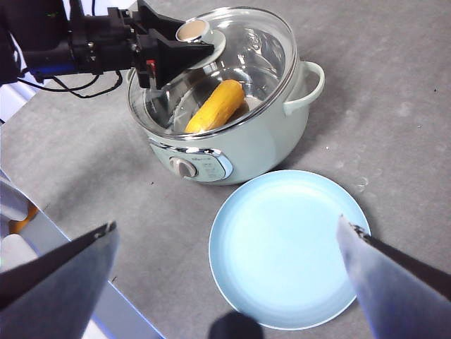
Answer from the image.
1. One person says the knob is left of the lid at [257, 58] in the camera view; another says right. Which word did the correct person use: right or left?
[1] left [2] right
[1]
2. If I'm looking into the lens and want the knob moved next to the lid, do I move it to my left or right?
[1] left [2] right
[1]
